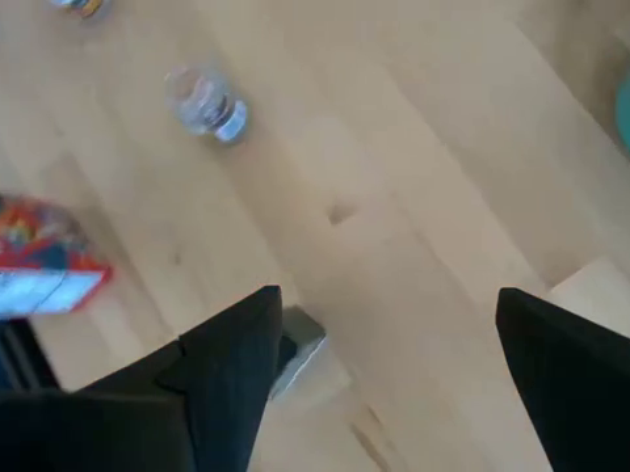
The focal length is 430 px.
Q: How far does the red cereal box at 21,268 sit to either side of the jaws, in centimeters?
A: 20.0cm left
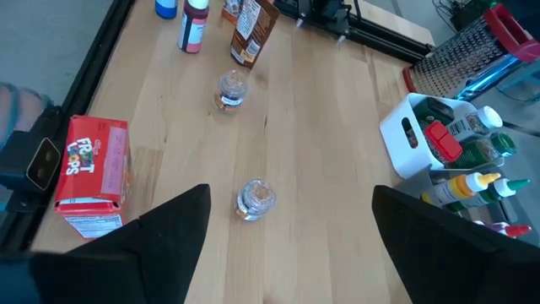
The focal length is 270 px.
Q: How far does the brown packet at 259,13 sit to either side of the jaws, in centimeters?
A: 2.4cm left
